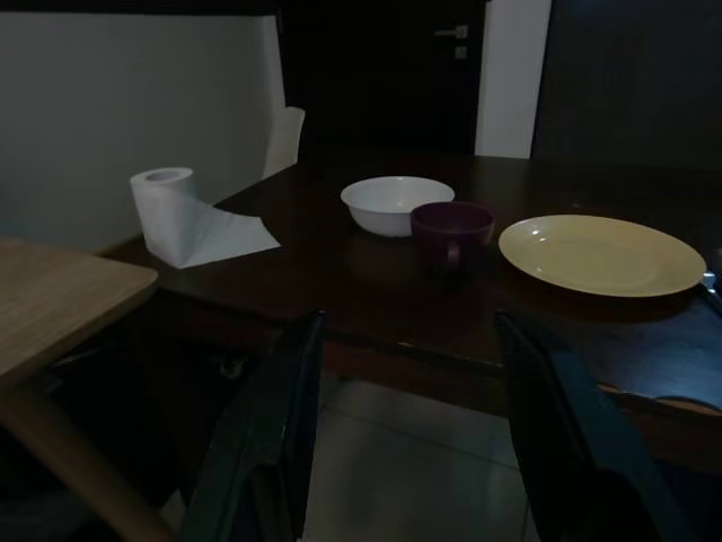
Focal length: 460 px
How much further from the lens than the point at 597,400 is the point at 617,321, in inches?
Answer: About 13.7 in
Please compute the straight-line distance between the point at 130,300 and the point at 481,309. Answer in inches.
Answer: About 13.9 in
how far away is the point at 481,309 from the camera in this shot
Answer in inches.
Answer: About 17.7 in
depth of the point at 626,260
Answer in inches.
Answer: About 20.4 in
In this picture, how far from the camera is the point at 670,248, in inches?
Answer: About 20.3 in
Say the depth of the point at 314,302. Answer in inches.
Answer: About 19.0 in
